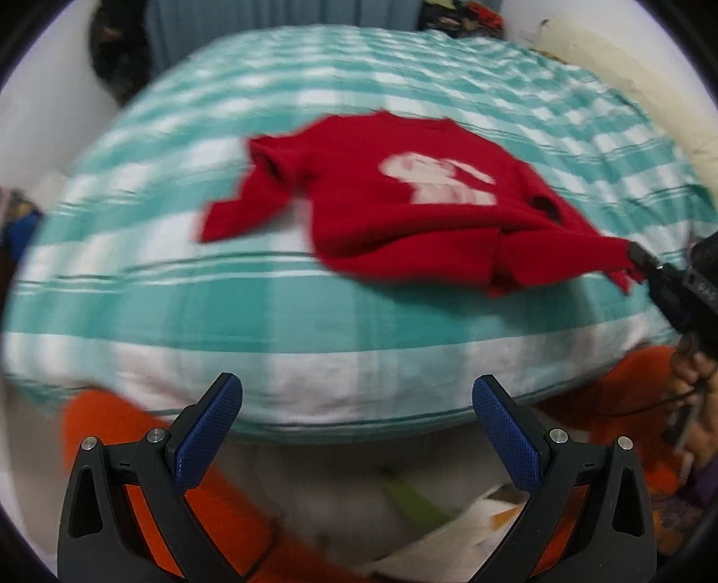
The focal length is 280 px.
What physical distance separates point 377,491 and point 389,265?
23.39 inches

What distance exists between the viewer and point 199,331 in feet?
0.69

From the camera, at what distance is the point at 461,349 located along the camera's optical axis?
0.23 m

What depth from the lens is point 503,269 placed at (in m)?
0.23

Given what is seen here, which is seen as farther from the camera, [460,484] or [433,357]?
[460,484]

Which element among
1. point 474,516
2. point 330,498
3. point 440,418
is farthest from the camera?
point 330,498

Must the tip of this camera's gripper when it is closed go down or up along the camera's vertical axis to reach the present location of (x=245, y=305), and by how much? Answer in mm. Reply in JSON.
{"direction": "up", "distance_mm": 28}

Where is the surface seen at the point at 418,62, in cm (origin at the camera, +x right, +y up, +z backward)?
(20.7, 77.4, -65.3)

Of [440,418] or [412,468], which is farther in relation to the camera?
[412,468]

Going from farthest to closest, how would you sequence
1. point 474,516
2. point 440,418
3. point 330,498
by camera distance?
point 330,498 > point 440,418 > point 474,516

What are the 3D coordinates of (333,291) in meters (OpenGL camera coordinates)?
(-0.019, 0.005, -0.238)

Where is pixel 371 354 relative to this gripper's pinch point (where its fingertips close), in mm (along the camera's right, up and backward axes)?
(13, -12, -94)

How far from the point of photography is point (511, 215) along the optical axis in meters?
0.22

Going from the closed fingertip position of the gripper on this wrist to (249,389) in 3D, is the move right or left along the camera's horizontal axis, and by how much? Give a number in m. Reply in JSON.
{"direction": "left", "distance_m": 0.089}

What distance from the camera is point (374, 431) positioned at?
247 millimetres

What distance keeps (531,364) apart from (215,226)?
0.36 meters

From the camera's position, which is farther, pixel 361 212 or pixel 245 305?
pixel 361 212

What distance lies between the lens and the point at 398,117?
16.18 inches

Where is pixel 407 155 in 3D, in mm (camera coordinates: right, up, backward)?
(72, 198, -347)

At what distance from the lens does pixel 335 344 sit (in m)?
0.22

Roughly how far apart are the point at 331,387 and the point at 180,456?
0.17m

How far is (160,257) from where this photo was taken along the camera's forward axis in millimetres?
244

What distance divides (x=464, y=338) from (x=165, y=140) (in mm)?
570

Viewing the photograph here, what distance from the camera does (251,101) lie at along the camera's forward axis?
417mm

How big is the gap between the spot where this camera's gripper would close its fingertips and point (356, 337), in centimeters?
9.5

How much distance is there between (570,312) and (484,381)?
0.26 m

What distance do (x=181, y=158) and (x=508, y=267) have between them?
470 millimetres
